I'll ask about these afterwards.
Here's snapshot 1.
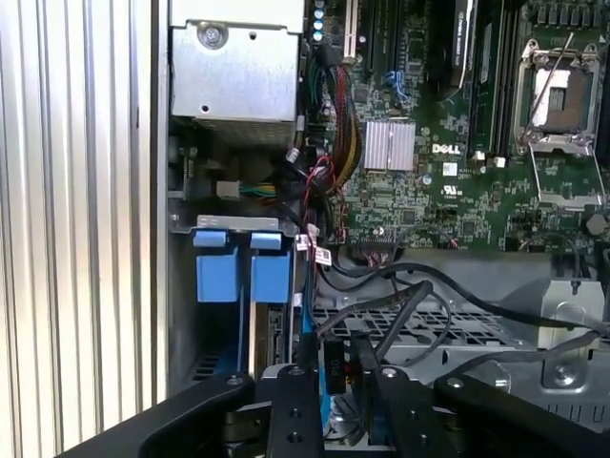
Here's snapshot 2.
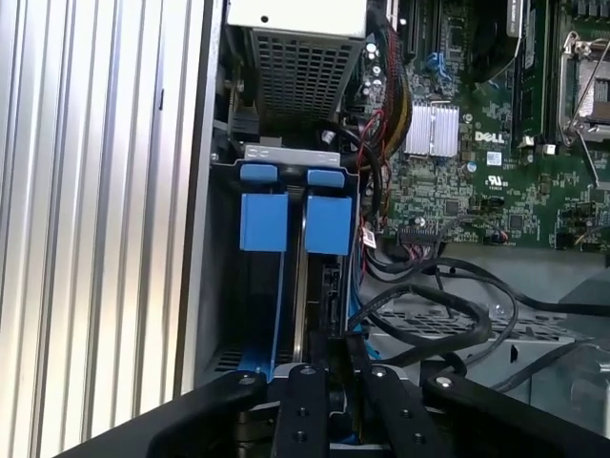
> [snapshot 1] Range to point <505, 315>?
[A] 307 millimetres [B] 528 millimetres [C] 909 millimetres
A
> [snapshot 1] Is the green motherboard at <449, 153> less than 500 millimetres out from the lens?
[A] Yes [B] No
A
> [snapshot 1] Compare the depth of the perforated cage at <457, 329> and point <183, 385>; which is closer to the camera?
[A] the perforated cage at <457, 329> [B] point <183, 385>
B
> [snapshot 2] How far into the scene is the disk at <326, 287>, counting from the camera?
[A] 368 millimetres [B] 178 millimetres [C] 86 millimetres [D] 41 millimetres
B
